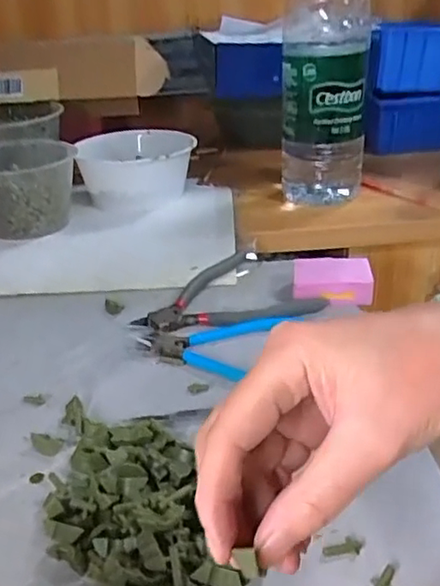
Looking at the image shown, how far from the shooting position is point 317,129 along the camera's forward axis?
0.767 m

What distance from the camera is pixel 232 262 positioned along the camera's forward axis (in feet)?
2.166

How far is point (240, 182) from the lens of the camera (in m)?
0.975

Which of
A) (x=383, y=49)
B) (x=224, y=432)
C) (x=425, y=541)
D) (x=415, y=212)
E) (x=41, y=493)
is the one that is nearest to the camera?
(x=224, y=432)

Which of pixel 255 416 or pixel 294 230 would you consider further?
pixel 294 230

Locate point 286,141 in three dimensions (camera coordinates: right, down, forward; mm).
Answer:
(84, -192, 790)

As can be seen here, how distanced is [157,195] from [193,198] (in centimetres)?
5.5

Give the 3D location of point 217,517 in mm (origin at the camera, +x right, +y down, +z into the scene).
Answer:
(-1, 85, 223)

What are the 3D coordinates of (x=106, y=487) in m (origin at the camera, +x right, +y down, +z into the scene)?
(-0.069, 0.119, 0.359)

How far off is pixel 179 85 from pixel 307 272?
768 mm

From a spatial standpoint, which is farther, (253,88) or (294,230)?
(253,88)

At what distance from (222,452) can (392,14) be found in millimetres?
1107

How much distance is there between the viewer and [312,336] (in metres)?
0.237

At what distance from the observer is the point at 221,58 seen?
91.6 cm

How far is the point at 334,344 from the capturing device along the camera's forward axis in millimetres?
237

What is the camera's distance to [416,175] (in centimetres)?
88.6

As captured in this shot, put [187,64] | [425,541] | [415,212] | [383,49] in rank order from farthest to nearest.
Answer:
[187,64] → [383,49] → [415,212] → [425,541]

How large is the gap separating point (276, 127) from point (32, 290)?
1.815 ft

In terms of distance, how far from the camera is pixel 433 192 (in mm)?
814

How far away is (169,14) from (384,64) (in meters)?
0.543

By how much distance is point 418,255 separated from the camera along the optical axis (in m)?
0.757

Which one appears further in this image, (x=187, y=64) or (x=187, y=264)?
(x=187, y=64)
